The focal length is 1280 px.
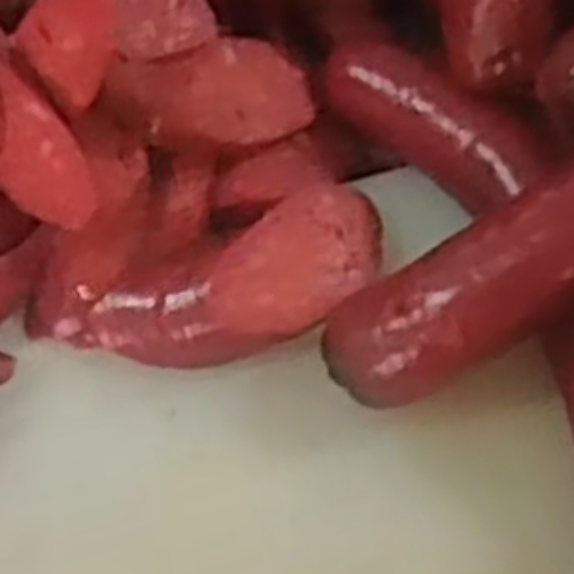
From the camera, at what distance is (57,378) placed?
41.7 centimetres

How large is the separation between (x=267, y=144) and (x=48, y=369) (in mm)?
110

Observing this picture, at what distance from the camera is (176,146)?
430 millimetres

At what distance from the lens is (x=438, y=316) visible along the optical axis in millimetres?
395

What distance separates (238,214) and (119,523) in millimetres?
115

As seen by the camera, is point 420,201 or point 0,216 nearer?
point 0,216

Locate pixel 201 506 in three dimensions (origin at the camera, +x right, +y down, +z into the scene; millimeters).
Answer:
(-27, 70, 405)

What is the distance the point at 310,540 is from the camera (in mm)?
406

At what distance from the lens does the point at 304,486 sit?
414mm

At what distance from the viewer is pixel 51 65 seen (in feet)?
1.284

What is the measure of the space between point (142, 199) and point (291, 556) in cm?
12.9

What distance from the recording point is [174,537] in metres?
0.399

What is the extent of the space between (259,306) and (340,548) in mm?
81

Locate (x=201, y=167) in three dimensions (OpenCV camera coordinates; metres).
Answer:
(-0.030, -0.041, 0.439)

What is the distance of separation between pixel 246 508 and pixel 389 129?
14.7 centimetres

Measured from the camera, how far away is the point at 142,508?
400 mm

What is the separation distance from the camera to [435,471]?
16.50 inches

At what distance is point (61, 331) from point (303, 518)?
10.7 centimetres

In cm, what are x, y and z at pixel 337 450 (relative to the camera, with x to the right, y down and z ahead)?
(1.6, 5.3, 42.1)
